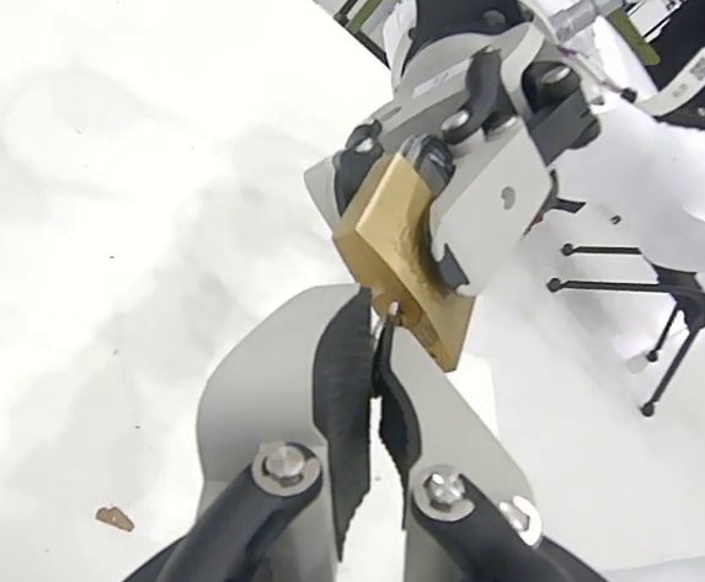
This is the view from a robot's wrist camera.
Tell me if the padlock located at (402, 251) is nearer to the camera than 230 millimeters.
[1] Yes
[2] No

[1] Yes

Which is closer: the small key located at (389, 318), the small brown crumb located at (113, 518)?
[1] the small brown crumb
[2] the small key

[2] the small key

Estimate how far from the lens the spot at (576, 505) is.
[1] 2565 millimeters
[2] 3835 millimeters
[3] 1716 millimeters

[3] 1716 millimeters

Tell which is farther away: the spot at (603, 256) or the spot at (352, 111).
[1] the spot at (352, 111)
[2] the spot at (603, 256)

[2] the spot at (603, 256)

